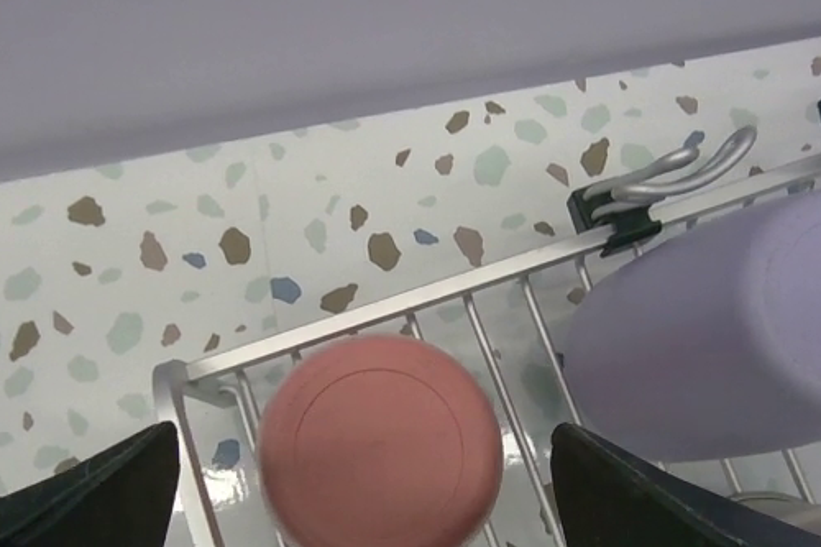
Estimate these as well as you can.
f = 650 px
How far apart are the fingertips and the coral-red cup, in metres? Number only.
0.010
